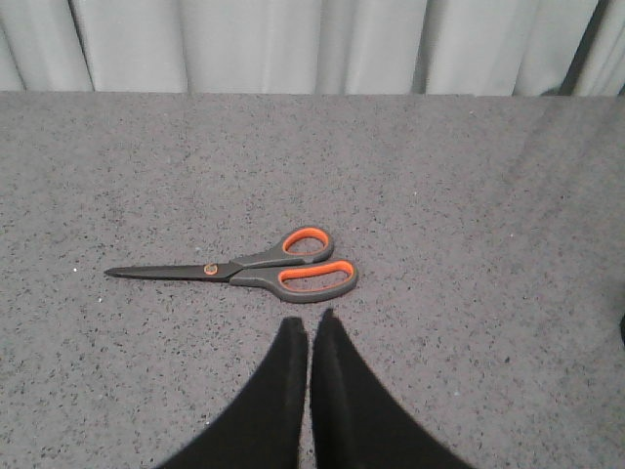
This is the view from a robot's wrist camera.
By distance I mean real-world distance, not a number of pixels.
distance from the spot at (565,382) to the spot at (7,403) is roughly 39 centimetres
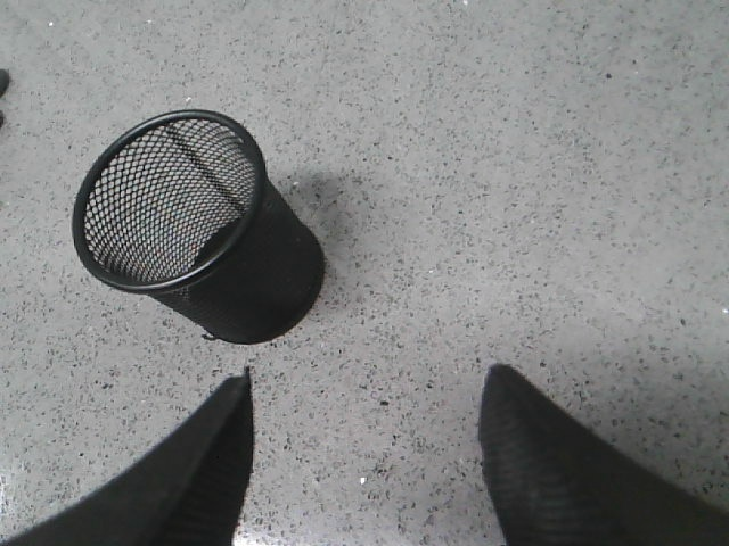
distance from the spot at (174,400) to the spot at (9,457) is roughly 10 centimetres
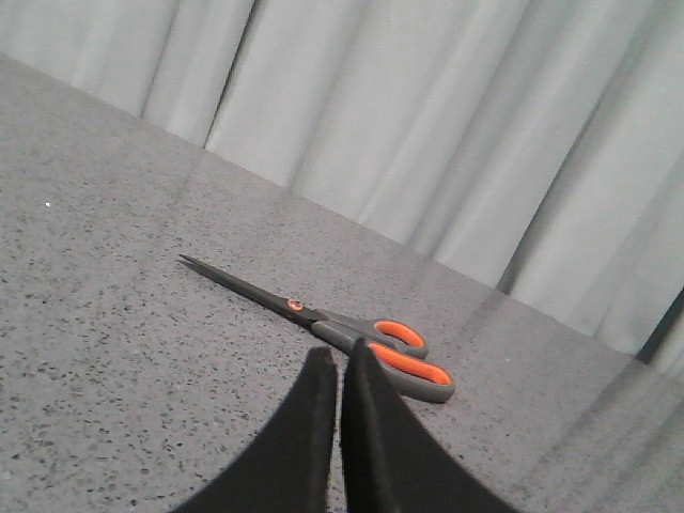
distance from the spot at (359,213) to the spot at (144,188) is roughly 27 centimetres
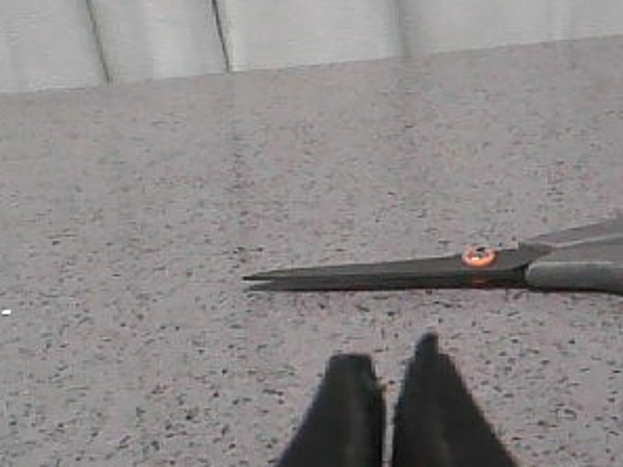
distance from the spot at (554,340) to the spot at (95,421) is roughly 14 centimetres
